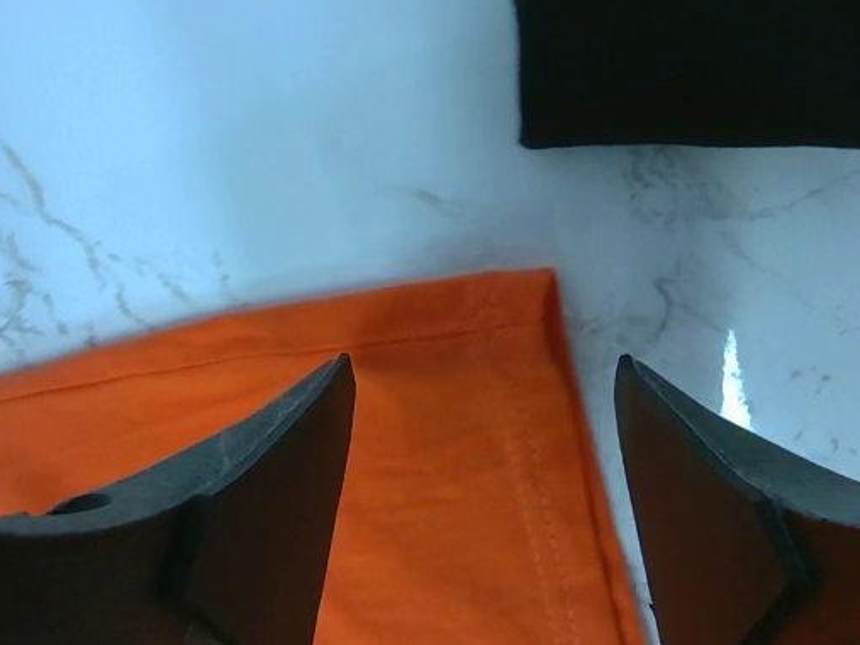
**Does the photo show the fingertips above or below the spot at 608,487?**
above

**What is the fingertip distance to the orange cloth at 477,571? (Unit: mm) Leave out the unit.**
59

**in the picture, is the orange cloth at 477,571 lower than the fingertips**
yes

